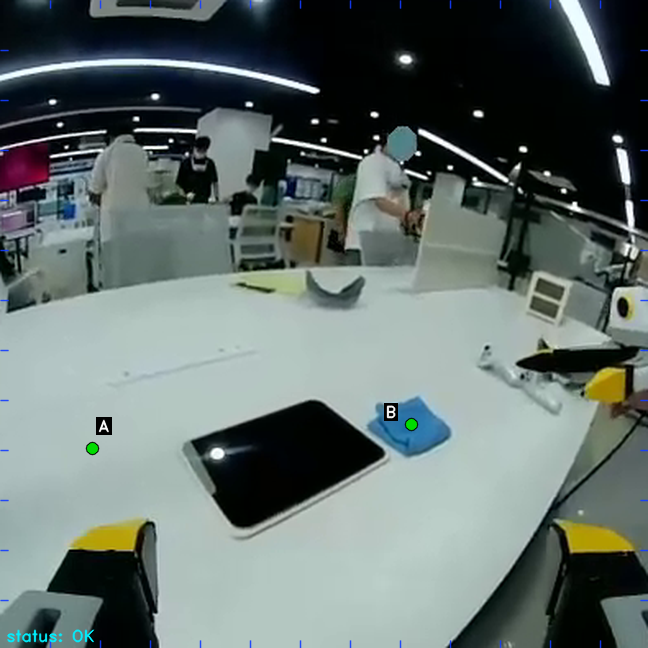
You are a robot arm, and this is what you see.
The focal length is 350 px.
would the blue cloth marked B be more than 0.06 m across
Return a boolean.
true
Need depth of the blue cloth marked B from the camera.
About 0.512 m.
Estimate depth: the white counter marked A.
Looks like 0.367 m.
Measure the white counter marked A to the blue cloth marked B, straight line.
They're about 0.458 m apart.
